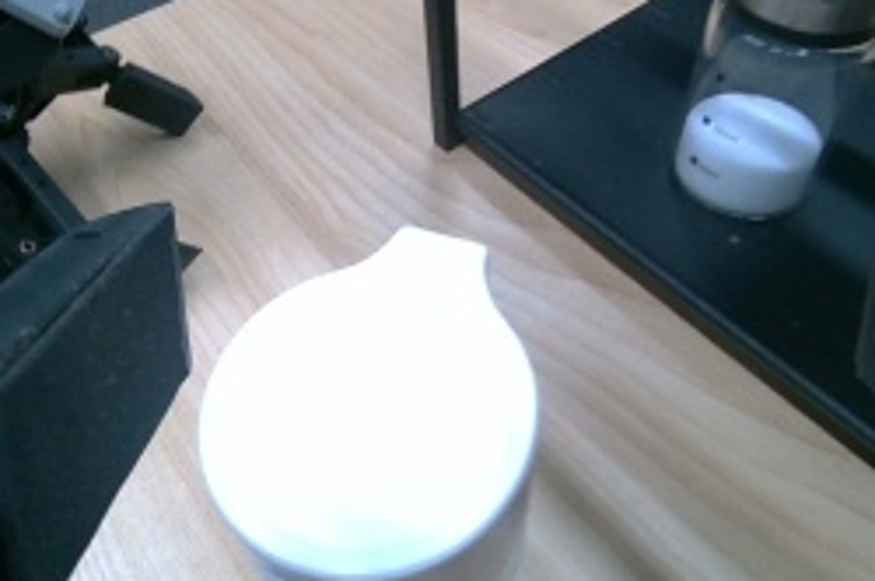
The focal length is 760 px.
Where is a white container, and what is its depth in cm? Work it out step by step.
Location: (365, 432)
Edge pixels: (201, 413), (540, 413)
Apparent span = 540 − 201 = 339 px
Actual span ≈ 5.8 cm
Distance from the camera = focal length × actual span ÷ apparent span = 760 × 5.8 ÷ 339 = 13.0 cm
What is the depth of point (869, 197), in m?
0.317
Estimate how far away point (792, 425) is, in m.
0.264
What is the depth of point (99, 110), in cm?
39.0
